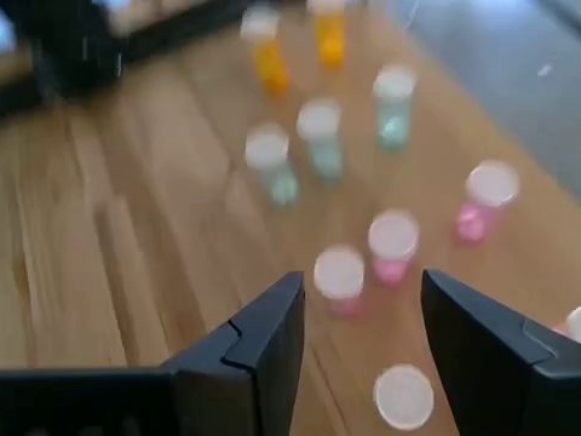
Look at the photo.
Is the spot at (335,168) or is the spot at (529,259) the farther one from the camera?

spot at (335,168)

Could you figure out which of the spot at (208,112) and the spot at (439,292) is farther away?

spot at (208,112)

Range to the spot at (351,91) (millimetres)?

336

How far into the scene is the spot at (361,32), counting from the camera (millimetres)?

365

